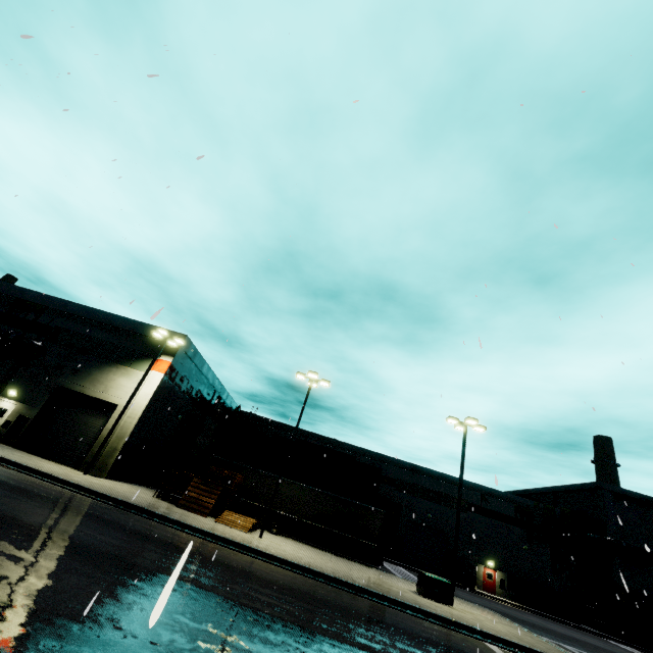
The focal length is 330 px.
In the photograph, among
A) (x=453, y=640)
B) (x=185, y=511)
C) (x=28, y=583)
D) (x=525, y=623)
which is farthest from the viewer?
(x=525, y=623)

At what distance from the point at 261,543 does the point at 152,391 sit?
44.1 feet

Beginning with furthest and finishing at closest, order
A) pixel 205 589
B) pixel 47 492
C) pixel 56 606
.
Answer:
pixel 47 492
pixel 205 589
pixel 56 606

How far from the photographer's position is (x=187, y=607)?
21.7ft

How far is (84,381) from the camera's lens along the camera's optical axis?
79.5 ft

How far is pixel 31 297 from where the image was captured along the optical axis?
27344 mm

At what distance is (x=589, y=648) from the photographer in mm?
21391

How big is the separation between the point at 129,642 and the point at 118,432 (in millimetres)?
21061

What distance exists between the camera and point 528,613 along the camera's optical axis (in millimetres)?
31484

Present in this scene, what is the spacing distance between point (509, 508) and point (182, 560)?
1994 inches

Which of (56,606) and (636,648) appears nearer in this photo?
(56,606)

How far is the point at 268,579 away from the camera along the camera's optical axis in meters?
11.1

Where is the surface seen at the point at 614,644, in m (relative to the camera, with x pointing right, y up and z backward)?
(26.83, -29.58, -30.39)

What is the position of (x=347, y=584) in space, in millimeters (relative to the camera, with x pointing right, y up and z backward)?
(880, -10837, -13734)

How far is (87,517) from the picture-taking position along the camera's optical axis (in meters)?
11.0

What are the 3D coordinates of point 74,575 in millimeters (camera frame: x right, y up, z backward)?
(-4872, -4832, -6324)

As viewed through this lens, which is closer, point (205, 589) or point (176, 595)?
point (176, 595)

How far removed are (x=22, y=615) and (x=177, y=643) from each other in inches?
86.5

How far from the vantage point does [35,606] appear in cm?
486

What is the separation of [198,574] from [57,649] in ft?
18.4

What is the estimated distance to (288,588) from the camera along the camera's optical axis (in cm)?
1079

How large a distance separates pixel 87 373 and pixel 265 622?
2416 cm

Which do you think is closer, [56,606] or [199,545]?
[56,606]
